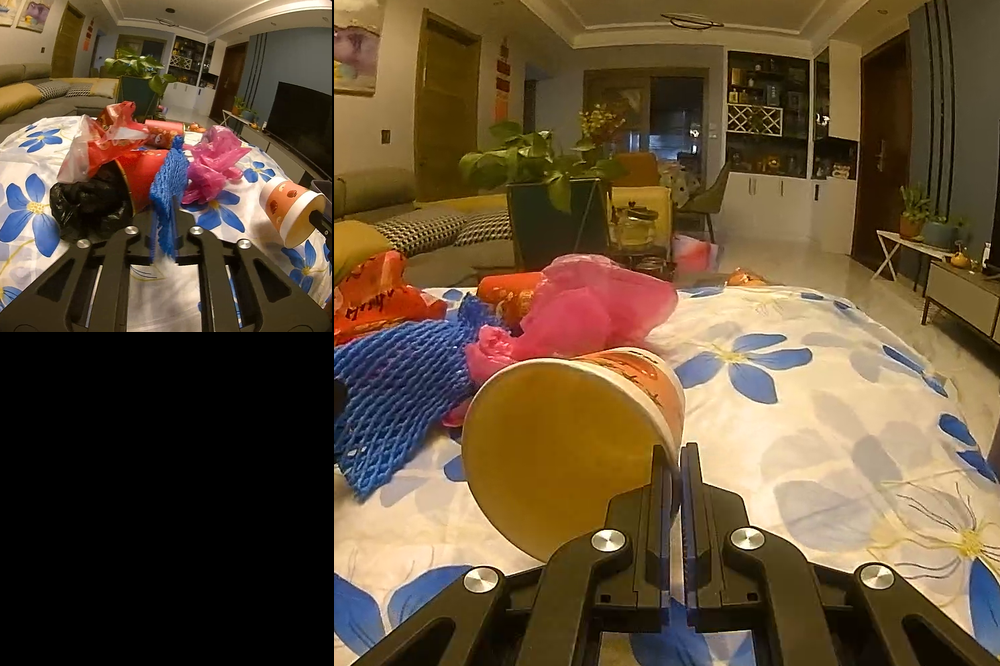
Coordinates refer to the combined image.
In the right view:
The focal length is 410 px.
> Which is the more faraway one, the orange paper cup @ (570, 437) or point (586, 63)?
Point (586, 63) lies farther out.
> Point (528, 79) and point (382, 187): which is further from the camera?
It's point (528, 79).
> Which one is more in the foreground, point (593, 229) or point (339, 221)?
Looks like point (593, 229).
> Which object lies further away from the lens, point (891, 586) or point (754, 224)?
That's point (754, 224).
